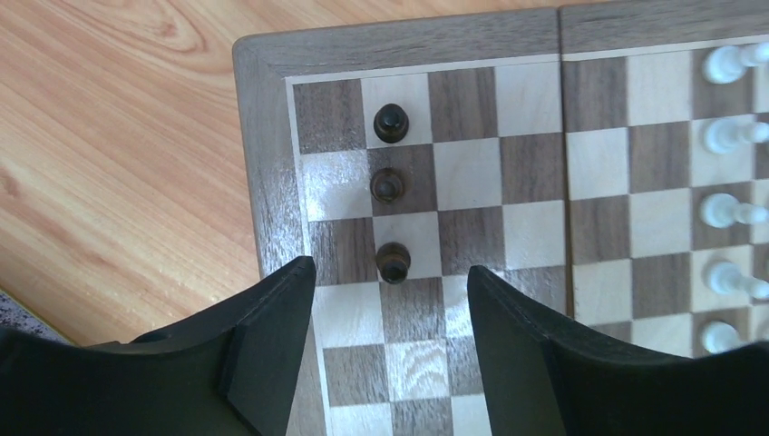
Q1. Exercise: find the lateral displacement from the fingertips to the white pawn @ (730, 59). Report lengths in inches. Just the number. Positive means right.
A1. 5.7

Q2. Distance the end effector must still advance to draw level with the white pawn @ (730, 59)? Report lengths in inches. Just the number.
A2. 3.2

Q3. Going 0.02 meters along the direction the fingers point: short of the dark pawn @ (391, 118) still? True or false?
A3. True

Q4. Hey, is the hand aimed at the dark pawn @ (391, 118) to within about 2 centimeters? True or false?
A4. False

